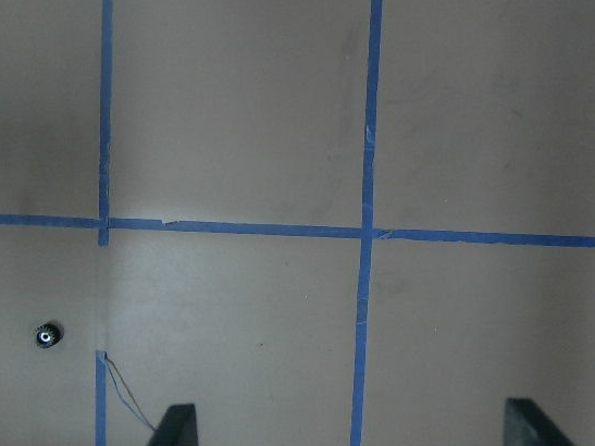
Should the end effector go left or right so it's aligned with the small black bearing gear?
left
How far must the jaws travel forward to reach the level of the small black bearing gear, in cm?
around 30.7 cm
